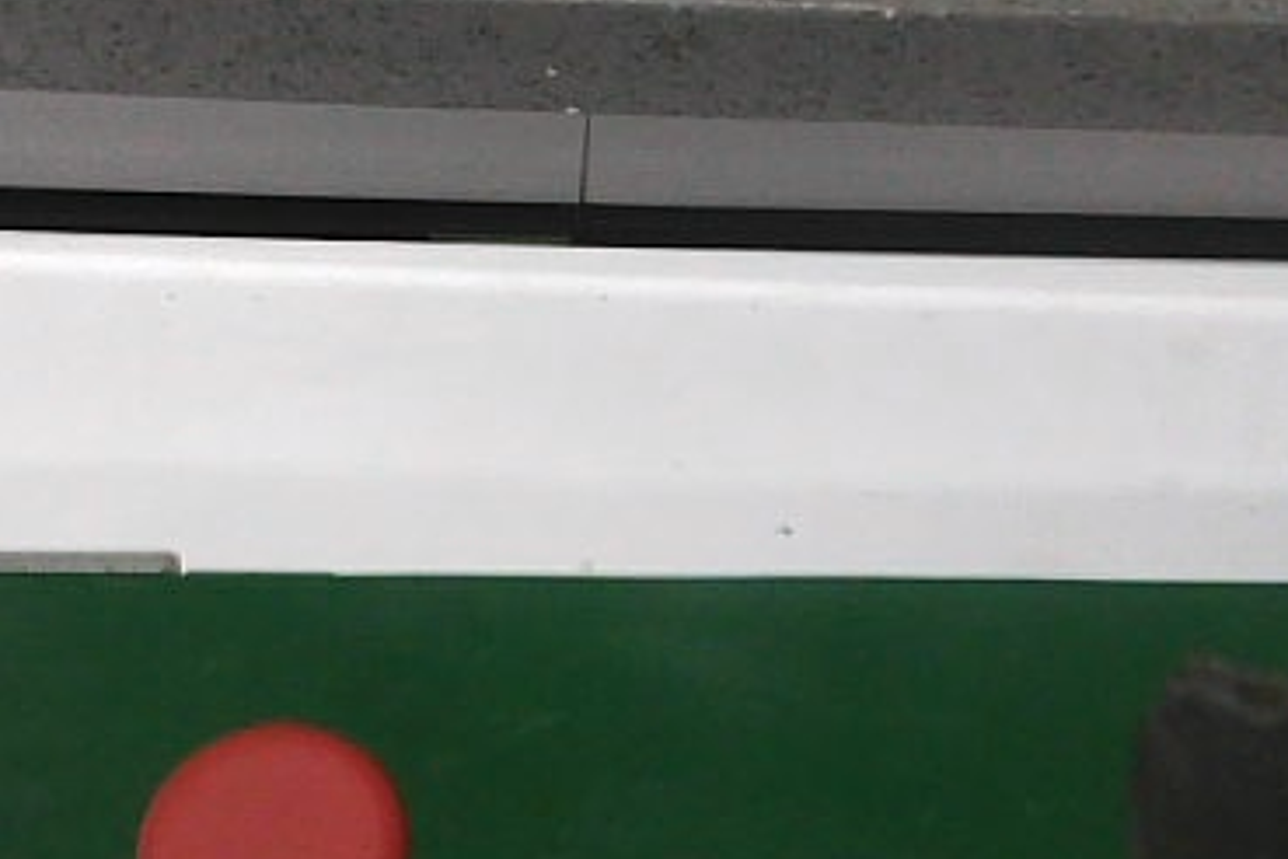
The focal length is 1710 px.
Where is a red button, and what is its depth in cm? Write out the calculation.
Location: (277, 839)
Edge pixels: (141, 852), (406, 852)
Size in pixels = 406 - 141 = 265 px
True size: about 4.0 cm
Distance = focal length * true size / size in pixels = 1710 * 4.0 / 265 = 25.8 cm
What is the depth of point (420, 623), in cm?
35.2
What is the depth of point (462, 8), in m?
0.45
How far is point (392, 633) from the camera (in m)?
0.35
